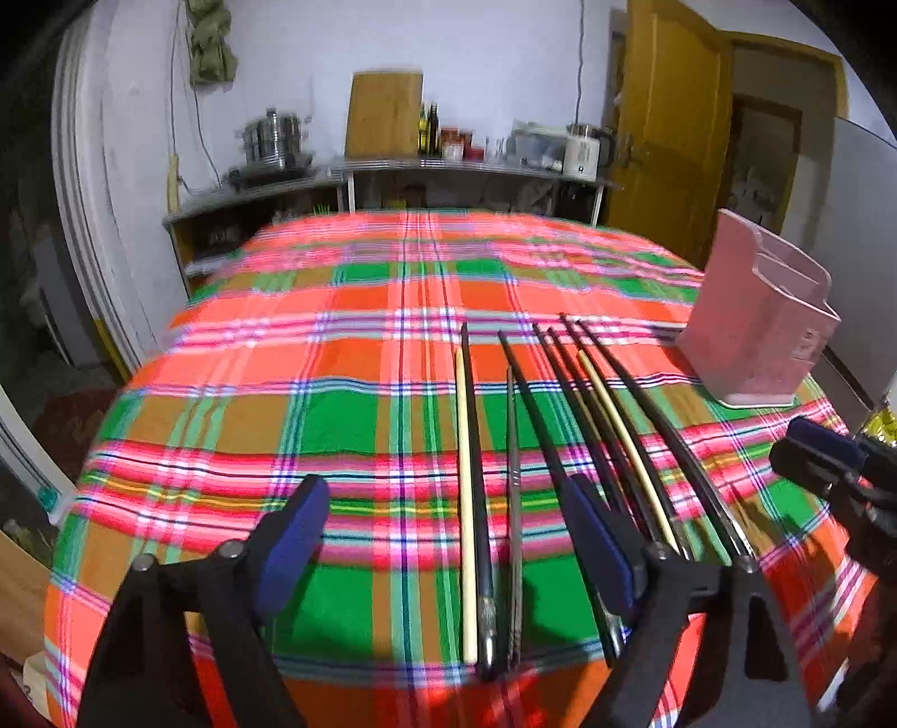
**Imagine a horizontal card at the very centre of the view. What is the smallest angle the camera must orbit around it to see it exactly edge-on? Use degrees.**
40 degrees

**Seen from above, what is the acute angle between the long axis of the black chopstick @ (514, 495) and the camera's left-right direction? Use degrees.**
87 degrees

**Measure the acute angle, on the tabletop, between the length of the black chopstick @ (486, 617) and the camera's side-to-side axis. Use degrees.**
86 degrees

